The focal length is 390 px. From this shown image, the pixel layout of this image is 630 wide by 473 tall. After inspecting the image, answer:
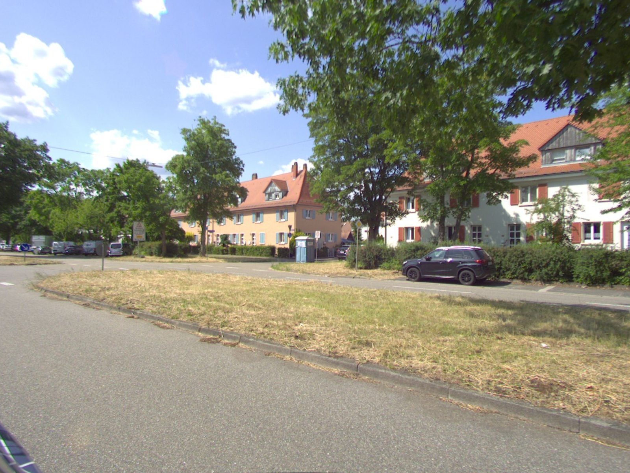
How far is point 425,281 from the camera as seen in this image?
18215mm

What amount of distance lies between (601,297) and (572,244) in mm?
3998

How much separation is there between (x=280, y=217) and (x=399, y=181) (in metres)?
23.6

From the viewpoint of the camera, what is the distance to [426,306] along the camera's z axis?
342 inches

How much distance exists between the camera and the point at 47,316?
8711 mm

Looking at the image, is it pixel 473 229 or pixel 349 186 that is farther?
pixel 473 229

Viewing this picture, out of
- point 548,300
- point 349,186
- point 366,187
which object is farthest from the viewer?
point 366,187

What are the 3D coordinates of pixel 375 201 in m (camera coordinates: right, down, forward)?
(4.41, -2.48, 29.03)

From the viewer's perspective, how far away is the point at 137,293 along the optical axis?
35.2 feet

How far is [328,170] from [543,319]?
84.4 ft

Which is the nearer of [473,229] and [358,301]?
[358,301]

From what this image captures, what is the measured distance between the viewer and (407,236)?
1430 inches

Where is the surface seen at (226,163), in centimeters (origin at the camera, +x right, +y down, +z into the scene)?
(-931, -739, 4080)

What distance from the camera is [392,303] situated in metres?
9.14

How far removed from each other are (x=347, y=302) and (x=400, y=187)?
18.6m

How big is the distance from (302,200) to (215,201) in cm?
1351

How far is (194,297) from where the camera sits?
994cm

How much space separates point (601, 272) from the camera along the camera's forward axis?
1584 centimetres

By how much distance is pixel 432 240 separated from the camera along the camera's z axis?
34.1m

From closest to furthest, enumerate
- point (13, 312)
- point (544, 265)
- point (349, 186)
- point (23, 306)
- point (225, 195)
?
point (13, 312), point (23, 306), point (544, 265), point (349, 186), point (225, 195)

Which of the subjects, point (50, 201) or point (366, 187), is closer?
point (366, 187)

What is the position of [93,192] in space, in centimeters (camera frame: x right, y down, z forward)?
(-4142, -791, 7252)

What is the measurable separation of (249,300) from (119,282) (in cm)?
804
